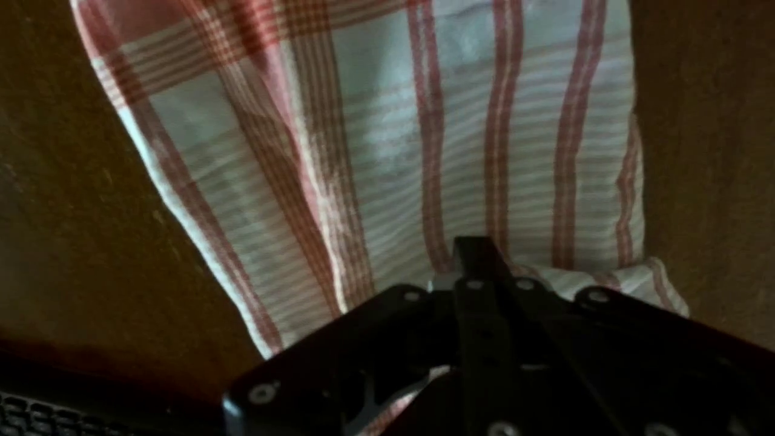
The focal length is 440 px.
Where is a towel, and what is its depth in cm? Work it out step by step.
Position in the image: (388, 151)
Edge pixels: (152, 180), (638, 130)
Span in pixels = sqrt((638 - 152)^2 + (180 - 130)^2) = 489 px
Actual span ≈ 20.4 cm
Depth = focal length * actual span / span in pixels = 440 * 20.4 / 489 = 18.4 cm
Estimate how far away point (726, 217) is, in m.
0.237
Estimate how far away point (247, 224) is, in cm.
20.1
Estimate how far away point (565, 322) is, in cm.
10.1
